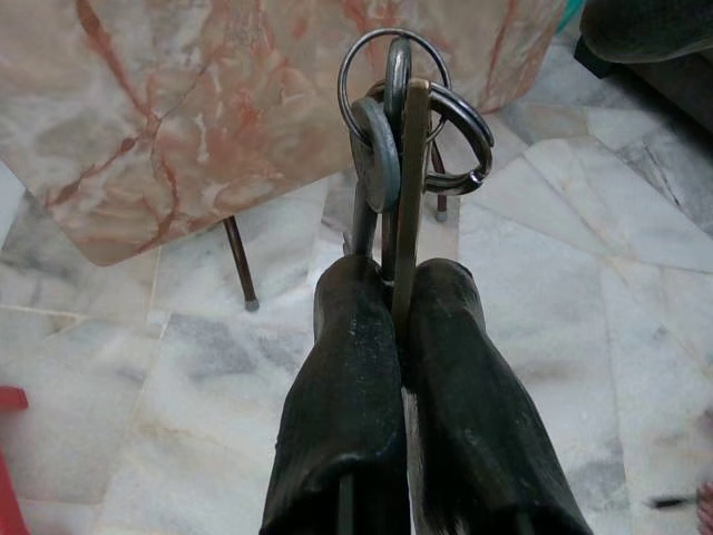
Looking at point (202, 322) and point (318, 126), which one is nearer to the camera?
point (318, 126)

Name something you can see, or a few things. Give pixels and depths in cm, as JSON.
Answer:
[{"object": "keys", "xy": [399, 124], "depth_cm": 7.2}]

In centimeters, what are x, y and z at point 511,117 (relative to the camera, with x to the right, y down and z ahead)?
(40.4, -39.6, 120.9)

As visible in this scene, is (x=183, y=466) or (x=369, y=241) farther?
(x=183, y=466)

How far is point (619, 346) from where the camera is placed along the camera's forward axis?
89.0 cm

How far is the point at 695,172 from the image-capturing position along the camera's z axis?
116.0 cm

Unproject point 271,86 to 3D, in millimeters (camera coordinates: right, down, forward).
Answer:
(-111, -223, 563)

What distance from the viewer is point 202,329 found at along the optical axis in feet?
2.76

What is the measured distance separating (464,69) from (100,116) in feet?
1.79

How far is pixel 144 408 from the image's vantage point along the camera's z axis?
2.512 ft

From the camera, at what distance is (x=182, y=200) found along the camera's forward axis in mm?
620

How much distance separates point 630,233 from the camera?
1.04 m

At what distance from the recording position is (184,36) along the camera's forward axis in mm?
461

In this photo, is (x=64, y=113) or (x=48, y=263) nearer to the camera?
(x=64, y=113)

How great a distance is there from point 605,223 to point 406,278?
111.9cm

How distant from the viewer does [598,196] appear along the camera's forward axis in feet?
3.57

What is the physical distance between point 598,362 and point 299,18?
0.79 metres
